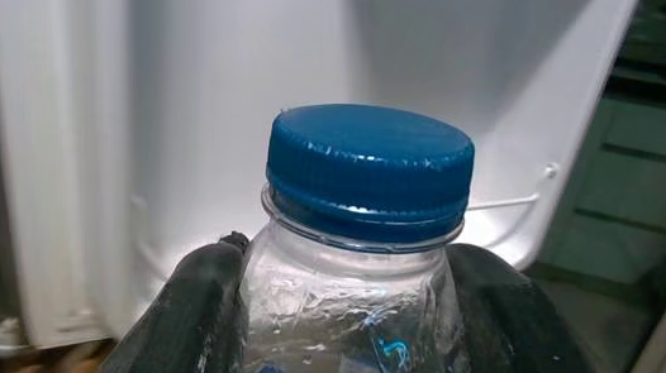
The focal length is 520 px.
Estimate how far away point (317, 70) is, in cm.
32.3
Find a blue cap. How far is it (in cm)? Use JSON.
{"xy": [370, 173], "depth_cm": 6.7}
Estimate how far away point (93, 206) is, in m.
0.279
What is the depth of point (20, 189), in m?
0.302
